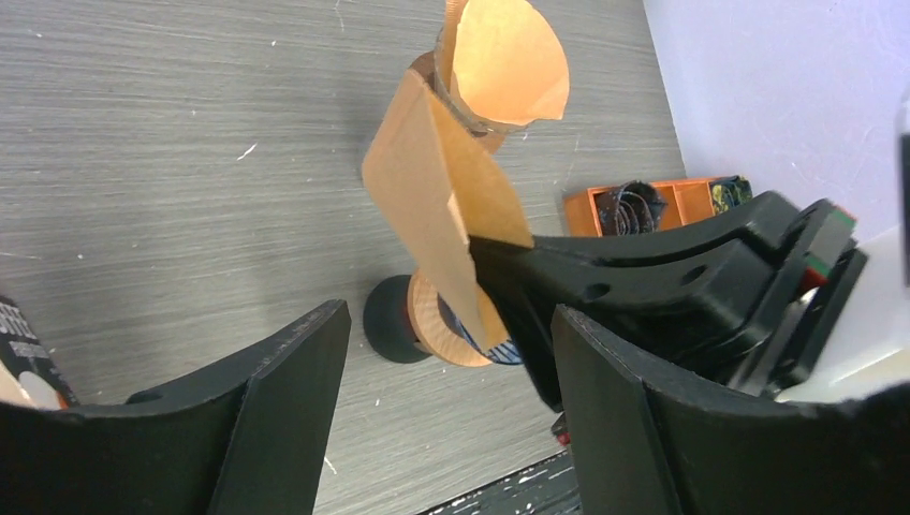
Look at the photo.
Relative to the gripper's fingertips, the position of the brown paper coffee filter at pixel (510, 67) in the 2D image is higher.
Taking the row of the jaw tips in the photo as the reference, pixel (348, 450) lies below it.
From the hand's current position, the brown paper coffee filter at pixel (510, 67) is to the right.
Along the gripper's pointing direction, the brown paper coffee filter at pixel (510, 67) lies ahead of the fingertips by 27.3 cm.
